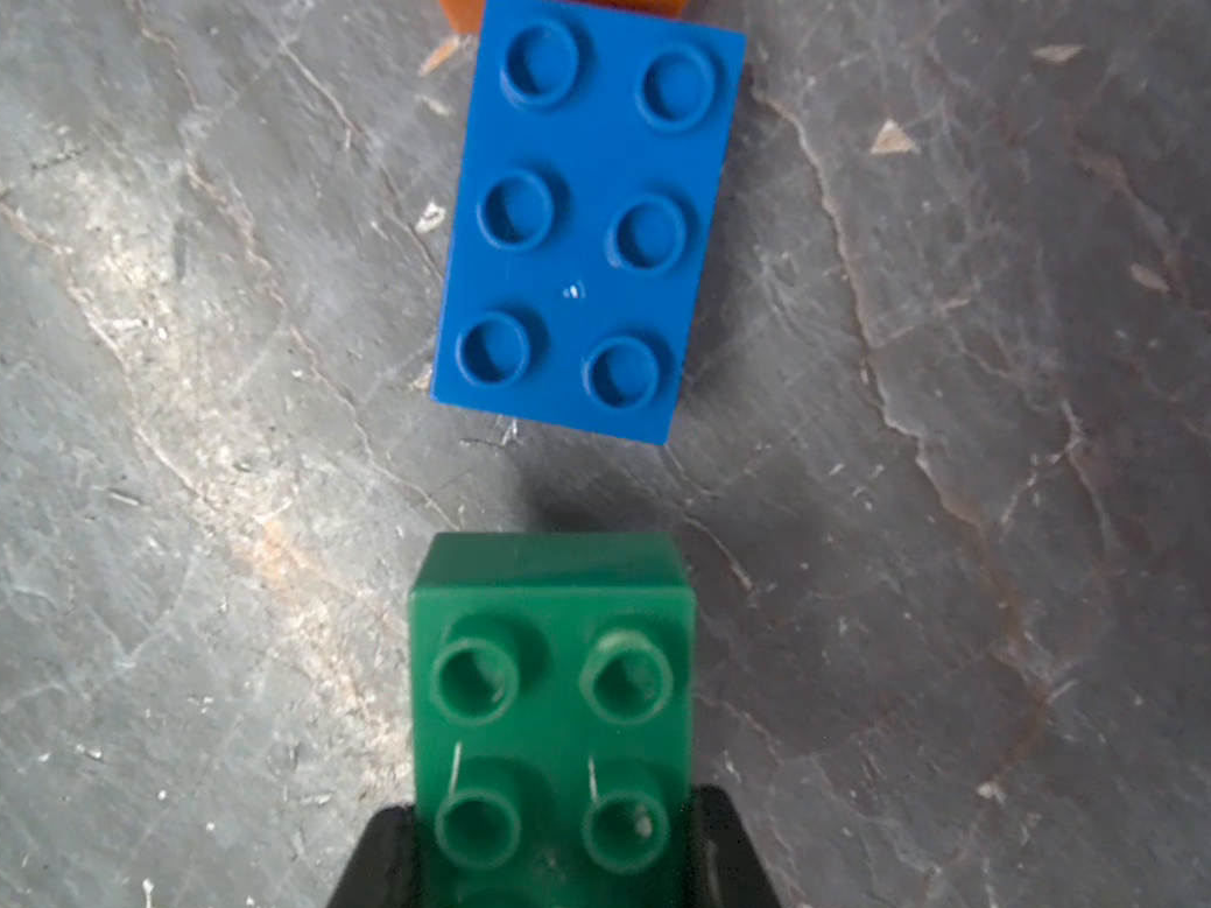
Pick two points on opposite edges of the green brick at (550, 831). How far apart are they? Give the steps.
Real span ≈ 2.8 cm
Endpoints: (423, 831), (682, 831)
Apparent span = 682 − 423 = 259 px
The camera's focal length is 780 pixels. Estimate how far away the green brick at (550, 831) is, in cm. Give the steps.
Distance = focal length × real span / apparent span = 780 × 2.8 / 259 = 8.4 cm
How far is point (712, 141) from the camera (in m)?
0.095
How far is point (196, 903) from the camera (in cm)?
13.9
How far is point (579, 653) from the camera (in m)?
0.086
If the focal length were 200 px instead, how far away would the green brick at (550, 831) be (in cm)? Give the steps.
Distance = focal length × real span / apparent span = 200 × 2.8 / 259 = 2.2 cm
